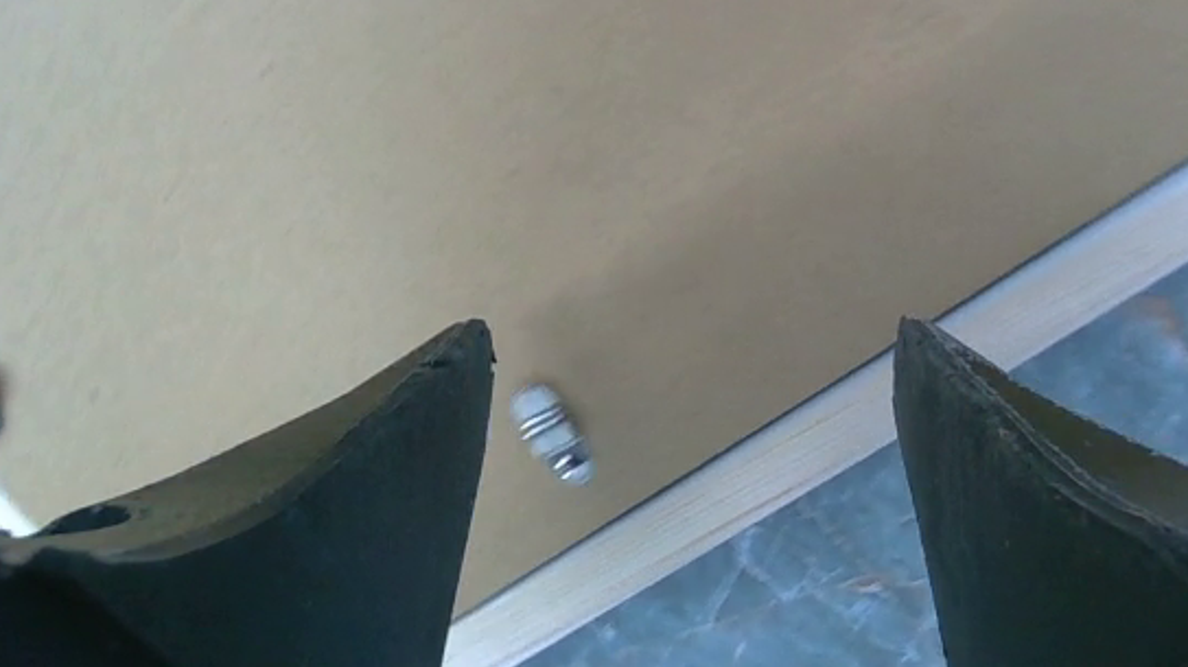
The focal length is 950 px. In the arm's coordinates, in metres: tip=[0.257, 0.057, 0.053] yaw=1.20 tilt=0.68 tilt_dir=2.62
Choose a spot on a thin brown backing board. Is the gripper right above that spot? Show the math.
Thin brown backing board: pixel (622, 27)
Going straight down, the gripper lands at: (669, 275)
Offset right in the picture ~ -0.008 m
Offset up in the picture ~ 0.047 m
Picture right, in the arm's axes = (cos(yaw), sin(yaw)) = (cos(1.20), sin(1.20)) = (0.362, 0.932)
Picture up, in the arm's axes = (-sin(yaw), cos(yaw)) = (-0.932, 0.362)
Move = offset right * picture right + offset up * picture up = -0.008 * (0.362, 0.932) + 0.047 * (-0.932, 0.362) = (-0.047, 0.010) m
Goal = tip + move = (0.257, 0.057) + (-0.047, 0.010) = (0.210, 0.067) m
Distance to move = sqrt((-0.047)**2 + 0.010**2) = 0.048 m
Lined up (within 0.02 m)? 0.048 >= 0.02, so no
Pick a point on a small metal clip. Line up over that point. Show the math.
Small metal clip: pixel (550, 434)
Going straight down, the gripper lands at: (669, 275)
Offset right in the picture ~ -0.024 m
Offset up in the picture ~ -0.033 m
Picture right, in the arm's axes = (cos(yaw), sin(yaw)) = (cos(1.20), sin(1.20)) = (0.362, 0.932)
Picture up, in the arm's axes = (-sin(yaw), cos(yaw)) = (-0.932, 0.362)
Move = offset right * picture right + offset up * picture up = -0.024 * (0.362, 0.932) + (-0.033) * (-0.932, 0.362) = (0.022, -0.034) m
Goal = tip + move = (0.257, 0.057) + (0.022, -0.034) = (0.279, 0.023) m
Distance to move = sqrt(0.022**2 + (-0.034)**2) = 0.040 m
Lined up already (within 0.02 m)? 0.040 >= 0.02, so no
